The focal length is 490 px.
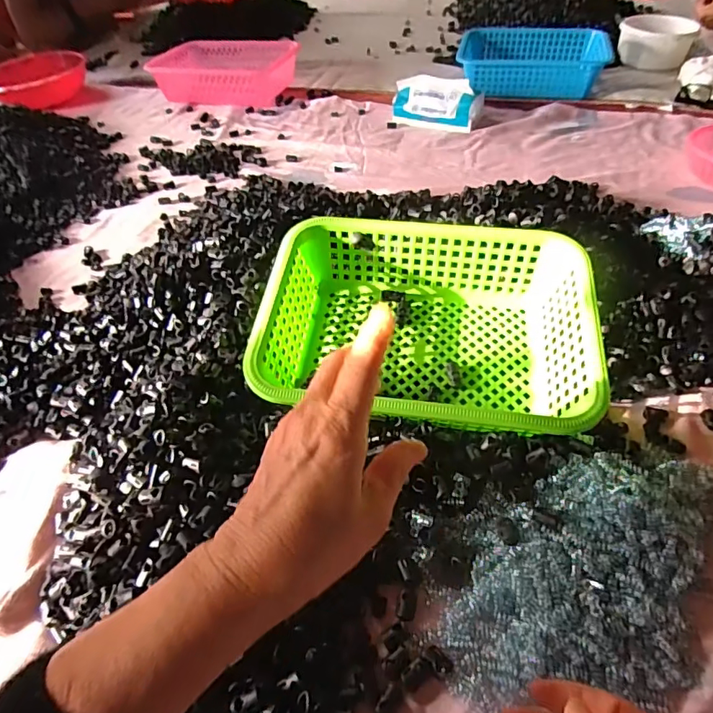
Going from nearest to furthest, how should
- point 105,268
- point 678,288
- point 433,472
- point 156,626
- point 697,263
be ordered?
point 156,626 → point 433,472 → point 678,288 → point 697,263 → point 105,268

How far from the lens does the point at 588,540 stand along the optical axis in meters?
0.368

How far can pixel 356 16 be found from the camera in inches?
59.53

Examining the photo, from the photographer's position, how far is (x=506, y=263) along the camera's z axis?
508mm

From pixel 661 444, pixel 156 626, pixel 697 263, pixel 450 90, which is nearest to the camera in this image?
pixel 156 626

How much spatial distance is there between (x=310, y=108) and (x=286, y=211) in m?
0.569

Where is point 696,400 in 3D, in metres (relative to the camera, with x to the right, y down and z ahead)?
(0.336, 0.043, 0.479)

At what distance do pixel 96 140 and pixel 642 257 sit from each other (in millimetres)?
1004

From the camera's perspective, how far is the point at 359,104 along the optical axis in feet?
3.380

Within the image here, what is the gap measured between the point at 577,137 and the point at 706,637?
2.722ft

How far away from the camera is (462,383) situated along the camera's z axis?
0.482 m

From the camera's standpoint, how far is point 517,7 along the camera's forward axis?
126.2 centimetres

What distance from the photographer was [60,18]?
1.497 metres

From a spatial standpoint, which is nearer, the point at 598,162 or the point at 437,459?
the point at 437,459

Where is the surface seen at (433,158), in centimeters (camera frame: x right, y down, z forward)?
(13.8, -35.3, 86.5)

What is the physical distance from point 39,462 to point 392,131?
32.03 inches

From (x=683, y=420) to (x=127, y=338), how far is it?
57.7 centimetres

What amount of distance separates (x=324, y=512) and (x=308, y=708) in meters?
0.173

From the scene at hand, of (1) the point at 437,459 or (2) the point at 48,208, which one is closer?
(1) the point at 437,459

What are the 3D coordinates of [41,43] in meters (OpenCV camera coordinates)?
(-0.973, -0.967, 1.500)

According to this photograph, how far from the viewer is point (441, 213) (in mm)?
582

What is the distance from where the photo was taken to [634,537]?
0.368 m

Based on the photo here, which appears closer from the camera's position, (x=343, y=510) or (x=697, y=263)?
(x=343, y=510)
